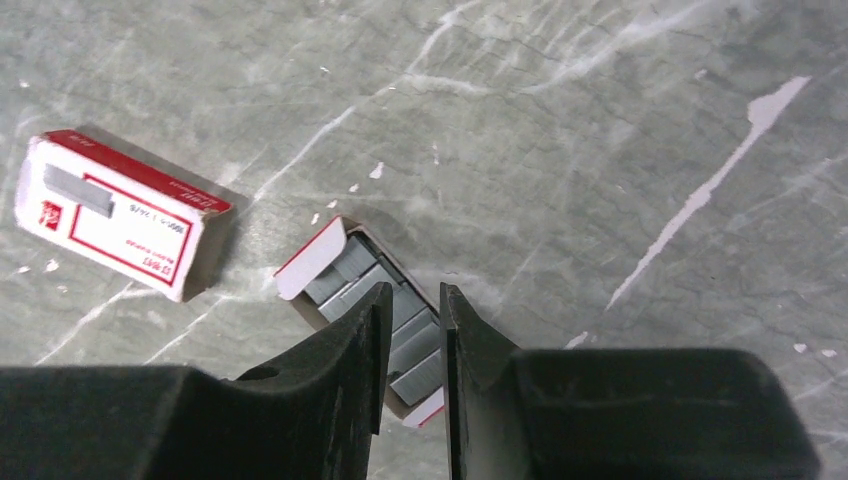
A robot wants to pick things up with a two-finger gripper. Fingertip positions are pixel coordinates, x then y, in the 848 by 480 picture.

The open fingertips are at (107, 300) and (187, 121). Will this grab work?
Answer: Yes

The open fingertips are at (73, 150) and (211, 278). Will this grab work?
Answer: No

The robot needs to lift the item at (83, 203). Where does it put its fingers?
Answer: [[117, 277], [156, 140]]

